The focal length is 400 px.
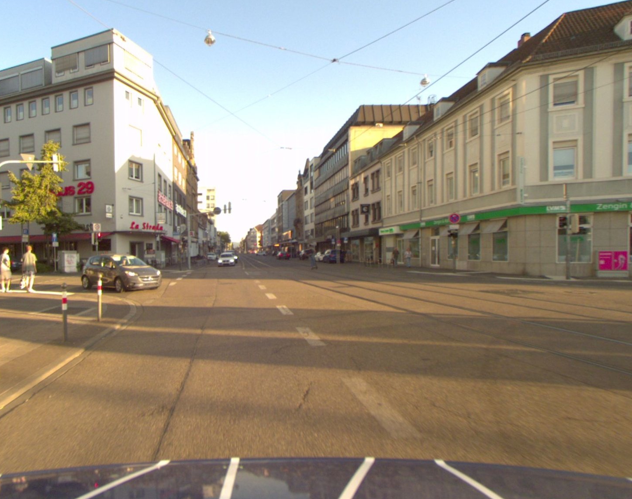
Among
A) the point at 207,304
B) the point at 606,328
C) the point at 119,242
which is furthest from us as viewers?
the point at 119,242

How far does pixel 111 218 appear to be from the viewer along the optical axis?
1173 inches

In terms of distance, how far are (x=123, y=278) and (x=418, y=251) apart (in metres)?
29.2

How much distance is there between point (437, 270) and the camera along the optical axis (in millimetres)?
29933

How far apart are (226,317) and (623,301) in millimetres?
11196

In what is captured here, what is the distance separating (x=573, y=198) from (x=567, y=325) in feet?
56.3

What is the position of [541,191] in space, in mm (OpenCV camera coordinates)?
(11371, -2977, 23912)

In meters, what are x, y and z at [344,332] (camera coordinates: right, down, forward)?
(0.43, 1.58, 7.72)

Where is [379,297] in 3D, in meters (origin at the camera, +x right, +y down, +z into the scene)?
(1.84, 1.53, 13.33)

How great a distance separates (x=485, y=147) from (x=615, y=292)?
1395cm

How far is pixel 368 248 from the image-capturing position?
49876 mm

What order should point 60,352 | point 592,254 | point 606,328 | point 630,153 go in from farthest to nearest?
1. point 630,153
2. point 592,254
3. point 606,328
4. point 60,352

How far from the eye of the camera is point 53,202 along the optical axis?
90.8ft

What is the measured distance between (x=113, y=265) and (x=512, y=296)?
1377 cm

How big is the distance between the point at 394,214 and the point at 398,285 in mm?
24598

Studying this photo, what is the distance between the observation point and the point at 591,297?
13762mm

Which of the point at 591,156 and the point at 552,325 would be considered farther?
the point at 591,156

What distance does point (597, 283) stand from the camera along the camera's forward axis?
20242 mm

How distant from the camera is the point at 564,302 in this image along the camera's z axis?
41.1 ft

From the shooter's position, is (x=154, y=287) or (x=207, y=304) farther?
(x=154, y=287)

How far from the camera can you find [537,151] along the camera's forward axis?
23938 mm

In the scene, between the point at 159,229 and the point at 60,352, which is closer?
the point at 60,352

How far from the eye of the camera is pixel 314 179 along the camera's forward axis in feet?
261
